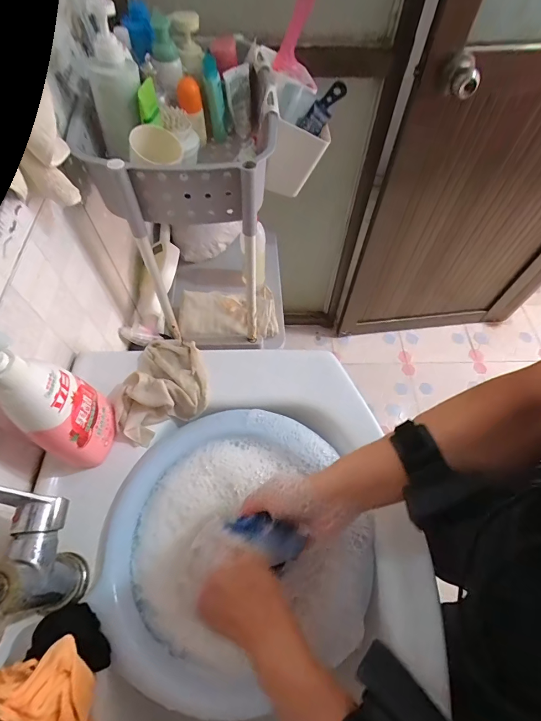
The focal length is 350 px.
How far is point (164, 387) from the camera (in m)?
0.454
